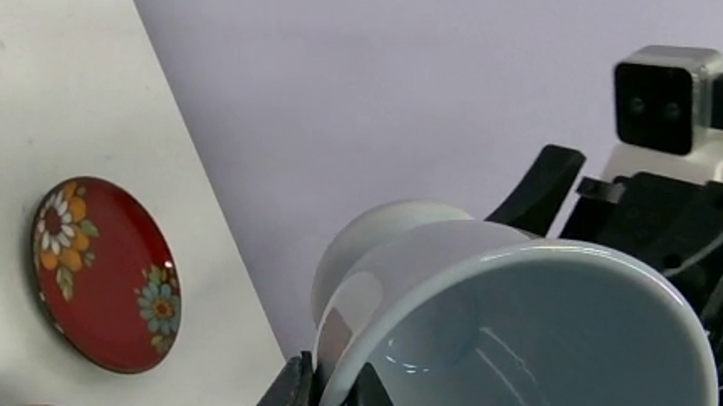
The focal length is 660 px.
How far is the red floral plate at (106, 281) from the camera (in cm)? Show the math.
Real size ≈ 15.6 cm
Opposite edges: (60, 185), (150, 365)
Size in pixels = √((150 − 60)² + (365 − 185)²) = 201 px
Depth = focal length × real size ÷ size in pixels = 660 × 15.6 ÷ 201 = 51.2 cm
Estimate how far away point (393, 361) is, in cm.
19.4
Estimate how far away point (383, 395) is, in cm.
11.8
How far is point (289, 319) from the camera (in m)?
0.82
